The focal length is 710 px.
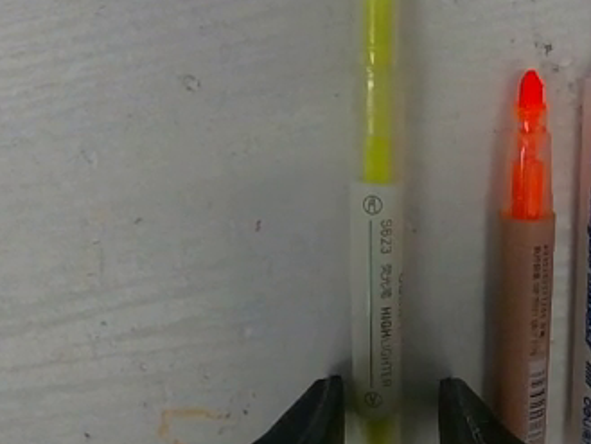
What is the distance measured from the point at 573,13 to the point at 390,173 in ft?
0.14

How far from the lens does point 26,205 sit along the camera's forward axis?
0.476 ft

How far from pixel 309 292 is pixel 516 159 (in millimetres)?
48

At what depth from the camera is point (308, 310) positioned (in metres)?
0.14

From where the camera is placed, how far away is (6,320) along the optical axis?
0.499ft

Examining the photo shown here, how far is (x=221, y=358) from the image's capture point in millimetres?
150

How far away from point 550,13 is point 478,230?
4.2cm

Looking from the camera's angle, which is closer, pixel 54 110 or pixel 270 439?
pixel 270 439

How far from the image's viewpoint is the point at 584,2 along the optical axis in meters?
0.12

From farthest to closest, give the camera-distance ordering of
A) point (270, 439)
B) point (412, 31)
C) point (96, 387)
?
point (96, 387) → point (412, 31) → point (270, 439)

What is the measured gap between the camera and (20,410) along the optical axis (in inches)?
6.22

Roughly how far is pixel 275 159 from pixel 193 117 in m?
0.02

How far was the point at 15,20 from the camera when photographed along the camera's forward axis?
0.14m

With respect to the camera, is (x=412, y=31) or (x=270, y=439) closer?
(x=270, y=439)

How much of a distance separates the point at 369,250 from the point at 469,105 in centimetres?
3.3

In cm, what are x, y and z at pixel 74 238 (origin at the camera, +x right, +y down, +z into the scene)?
(-4.3, 0.3, 14.6)

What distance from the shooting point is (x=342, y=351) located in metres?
0.15

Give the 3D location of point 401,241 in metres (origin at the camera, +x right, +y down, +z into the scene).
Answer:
(0.020, 0.004, 0.135)

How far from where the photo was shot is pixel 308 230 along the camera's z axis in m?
0.14

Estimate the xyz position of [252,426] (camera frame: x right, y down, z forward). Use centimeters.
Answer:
(-0.9, 4.5, 15.3)

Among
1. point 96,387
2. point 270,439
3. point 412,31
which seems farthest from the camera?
point 96,387
